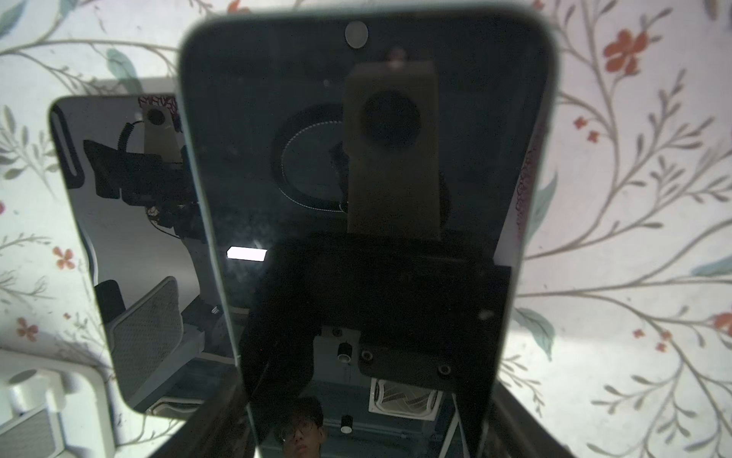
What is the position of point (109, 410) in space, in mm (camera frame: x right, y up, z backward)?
(-145, -101, -146)

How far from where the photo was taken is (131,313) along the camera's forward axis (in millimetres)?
126

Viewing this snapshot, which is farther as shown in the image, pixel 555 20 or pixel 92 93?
pixel 92 93

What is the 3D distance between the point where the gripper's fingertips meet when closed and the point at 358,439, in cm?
3.7

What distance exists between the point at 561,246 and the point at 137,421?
0.234 m

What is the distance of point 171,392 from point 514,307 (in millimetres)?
170

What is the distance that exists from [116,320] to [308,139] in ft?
0.440

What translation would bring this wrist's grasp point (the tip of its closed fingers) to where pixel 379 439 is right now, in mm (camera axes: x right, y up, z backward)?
(8, -34, -12)

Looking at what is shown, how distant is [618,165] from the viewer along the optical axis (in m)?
0.093

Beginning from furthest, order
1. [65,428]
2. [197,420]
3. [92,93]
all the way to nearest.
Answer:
1. [65,428]
2. [92,93]
3. [197,420]

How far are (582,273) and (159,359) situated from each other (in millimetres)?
195

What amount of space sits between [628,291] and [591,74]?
0.079 meters

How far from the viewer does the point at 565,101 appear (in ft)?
0.296

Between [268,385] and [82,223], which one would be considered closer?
[268,385]

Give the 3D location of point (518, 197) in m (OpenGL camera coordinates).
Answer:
(0.059, 0.009, -0.098)

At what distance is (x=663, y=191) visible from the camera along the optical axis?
93mm

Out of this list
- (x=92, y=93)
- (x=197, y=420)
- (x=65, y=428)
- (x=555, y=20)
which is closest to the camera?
(x=197, y=420)

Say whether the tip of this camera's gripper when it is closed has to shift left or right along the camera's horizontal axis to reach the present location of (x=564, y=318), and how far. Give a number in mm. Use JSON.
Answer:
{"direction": "right", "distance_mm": 85}

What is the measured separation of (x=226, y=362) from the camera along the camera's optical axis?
0.122 m

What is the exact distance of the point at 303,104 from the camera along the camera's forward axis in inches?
3.25

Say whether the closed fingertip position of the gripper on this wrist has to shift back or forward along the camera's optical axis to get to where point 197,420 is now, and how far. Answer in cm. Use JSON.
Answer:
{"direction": "back", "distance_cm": 3.1}

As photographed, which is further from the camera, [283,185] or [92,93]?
[92,93]

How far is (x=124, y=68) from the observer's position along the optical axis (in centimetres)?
10.4

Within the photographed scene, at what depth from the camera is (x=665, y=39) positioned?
8.3 centimetres

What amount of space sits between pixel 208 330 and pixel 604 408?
18.1 centimetres

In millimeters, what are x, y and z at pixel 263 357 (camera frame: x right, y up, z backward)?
(-36, -45, -92)

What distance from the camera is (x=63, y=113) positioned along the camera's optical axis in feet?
0.351
